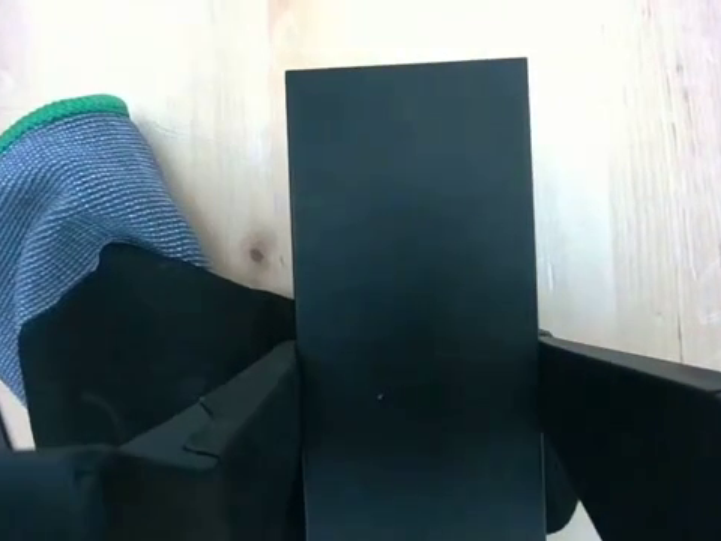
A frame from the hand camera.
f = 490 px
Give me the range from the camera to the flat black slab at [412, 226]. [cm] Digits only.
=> 9.6
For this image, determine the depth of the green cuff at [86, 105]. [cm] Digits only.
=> 12.0
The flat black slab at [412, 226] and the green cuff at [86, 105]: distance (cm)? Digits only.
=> 8.7
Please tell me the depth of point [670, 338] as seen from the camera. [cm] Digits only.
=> 12.1
